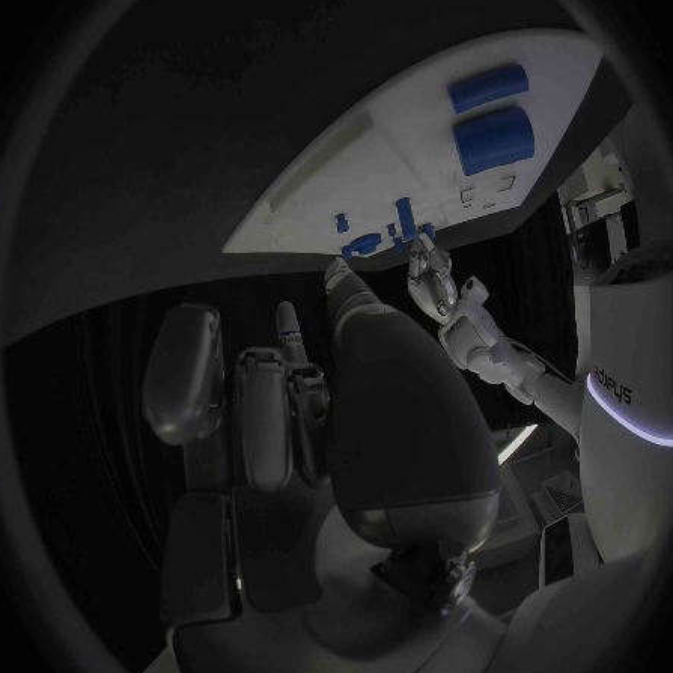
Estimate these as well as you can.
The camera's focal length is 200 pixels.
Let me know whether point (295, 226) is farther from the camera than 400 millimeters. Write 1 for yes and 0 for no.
0
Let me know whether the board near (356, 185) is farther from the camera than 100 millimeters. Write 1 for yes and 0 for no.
1
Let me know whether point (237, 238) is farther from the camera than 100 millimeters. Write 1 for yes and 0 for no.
1
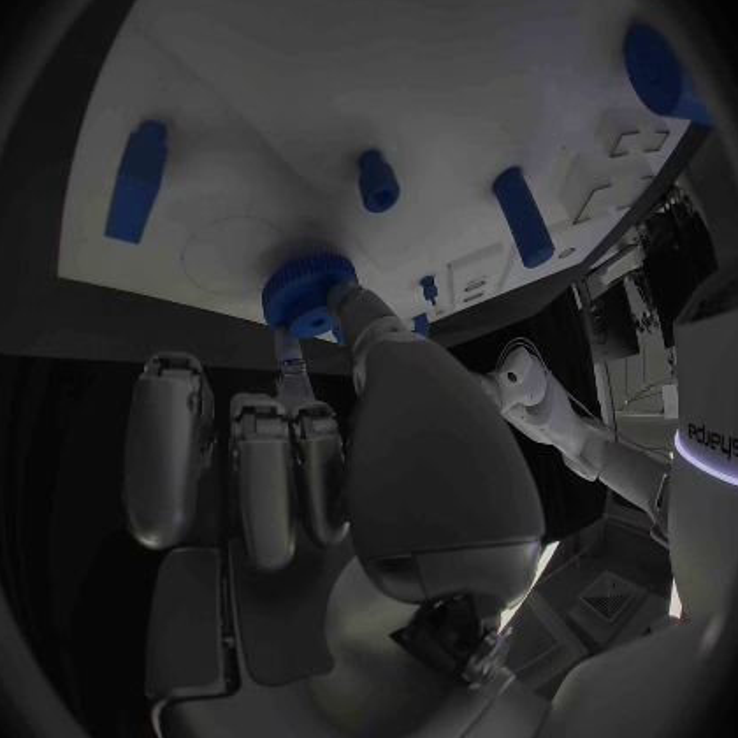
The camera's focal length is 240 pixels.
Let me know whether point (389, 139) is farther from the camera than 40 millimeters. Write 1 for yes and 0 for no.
1
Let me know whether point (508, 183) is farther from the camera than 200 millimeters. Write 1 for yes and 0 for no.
0
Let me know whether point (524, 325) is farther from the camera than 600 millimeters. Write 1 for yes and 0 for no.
1
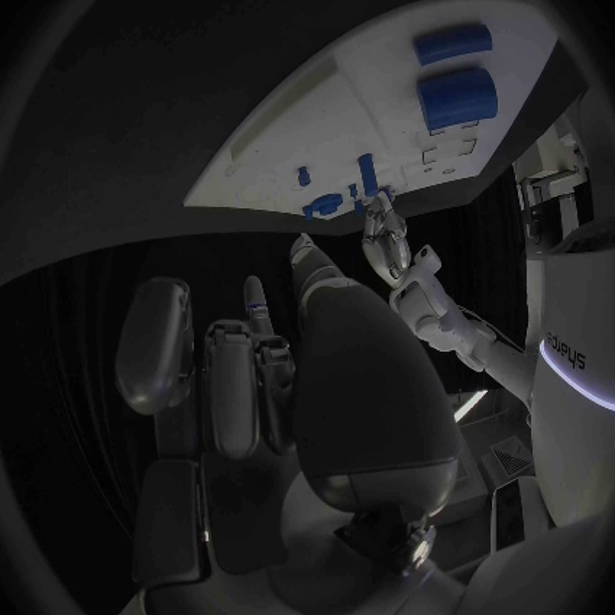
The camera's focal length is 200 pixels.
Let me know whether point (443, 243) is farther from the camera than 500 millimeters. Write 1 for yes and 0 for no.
1
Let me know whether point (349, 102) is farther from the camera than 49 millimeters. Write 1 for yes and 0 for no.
1
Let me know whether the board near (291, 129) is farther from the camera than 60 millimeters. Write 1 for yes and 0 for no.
1
